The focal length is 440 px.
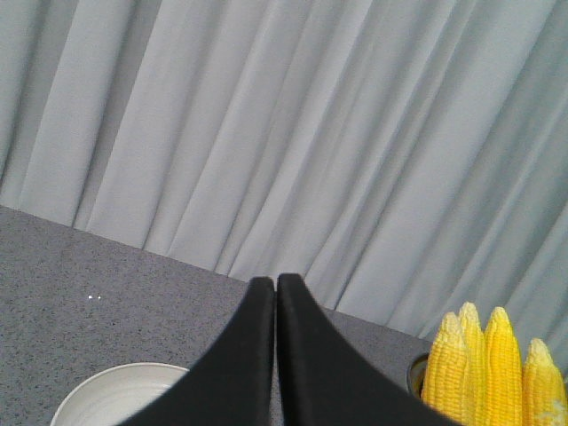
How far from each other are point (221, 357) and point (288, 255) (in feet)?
2.426

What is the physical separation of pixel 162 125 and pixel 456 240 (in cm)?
56.8

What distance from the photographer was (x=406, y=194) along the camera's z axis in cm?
78.4

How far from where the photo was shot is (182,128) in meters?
0.728

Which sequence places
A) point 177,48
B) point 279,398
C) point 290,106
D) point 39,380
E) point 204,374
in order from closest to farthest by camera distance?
1. point 204,374
2. point 279,398
3. point 39,380
4. point 177,48
5. point 290,106

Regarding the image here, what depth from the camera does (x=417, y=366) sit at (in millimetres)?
467

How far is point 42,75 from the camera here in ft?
2.276

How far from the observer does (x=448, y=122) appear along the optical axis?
0.751 m

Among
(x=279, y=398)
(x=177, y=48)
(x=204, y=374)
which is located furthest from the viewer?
(x=177, y=48)

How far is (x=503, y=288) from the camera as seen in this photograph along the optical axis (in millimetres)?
866

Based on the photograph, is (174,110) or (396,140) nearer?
(174,110)

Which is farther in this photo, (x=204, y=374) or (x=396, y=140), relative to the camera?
(x=396, y=140)

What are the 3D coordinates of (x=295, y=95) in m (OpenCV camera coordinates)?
(0.036, -0.166, 0.726)

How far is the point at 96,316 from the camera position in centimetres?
55.8

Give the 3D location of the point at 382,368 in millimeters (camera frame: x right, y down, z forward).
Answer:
(174, 274, 707)

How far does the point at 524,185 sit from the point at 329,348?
829mm

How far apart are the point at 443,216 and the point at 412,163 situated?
0.115 metres

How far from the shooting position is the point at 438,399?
409 mm

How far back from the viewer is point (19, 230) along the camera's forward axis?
0.675 meters

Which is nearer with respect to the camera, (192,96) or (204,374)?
(204,374)

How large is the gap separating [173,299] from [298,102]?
0.368 metres

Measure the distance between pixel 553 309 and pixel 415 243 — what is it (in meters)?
0.354

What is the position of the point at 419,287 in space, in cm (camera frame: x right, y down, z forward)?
(28.2, 17.6, 85.9)
